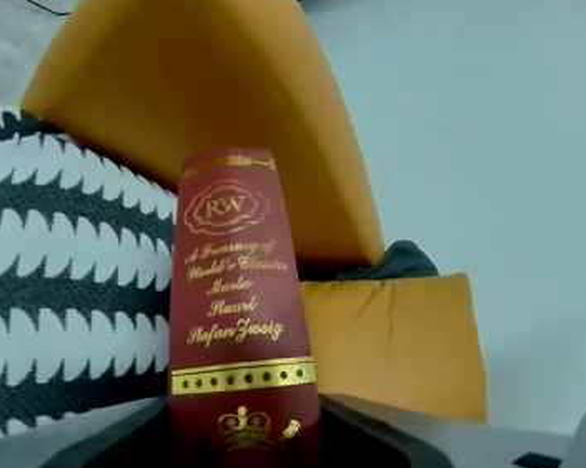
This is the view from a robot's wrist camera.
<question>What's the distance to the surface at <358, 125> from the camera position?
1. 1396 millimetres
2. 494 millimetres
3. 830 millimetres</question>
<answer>3</answer>
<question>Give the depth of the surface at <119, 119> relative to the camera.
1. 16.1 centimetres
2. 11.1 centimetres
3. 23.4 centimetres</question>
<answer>1</answer>
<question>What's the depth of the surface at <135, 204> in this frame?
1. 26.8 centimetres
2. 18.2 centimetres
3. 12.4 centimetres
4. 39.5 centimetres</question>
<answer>2</answer>
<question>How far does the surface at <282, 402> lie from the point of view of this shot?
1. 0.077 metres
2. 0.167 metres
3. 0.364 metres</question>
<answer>1</answer>
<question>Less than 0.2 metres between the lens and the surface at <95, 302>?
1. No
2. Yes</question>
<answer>2</answer>
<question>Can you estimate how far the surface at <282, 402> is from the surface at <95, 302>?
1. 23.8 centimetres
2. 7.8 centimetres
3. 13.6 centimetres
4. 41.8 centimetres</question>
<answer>3</answer>
